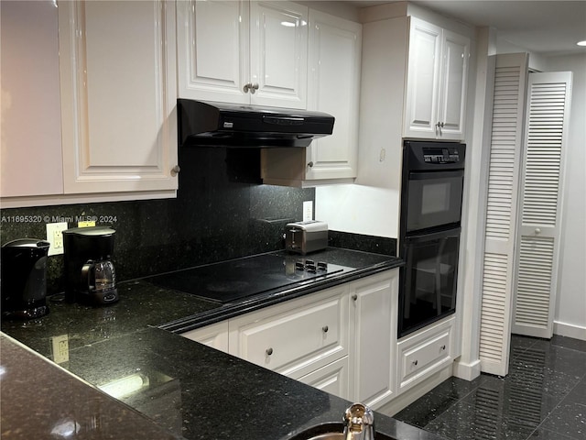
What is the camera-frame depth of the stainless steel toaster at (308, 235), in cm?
314.5
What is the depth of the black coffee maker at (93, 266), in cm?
205.1
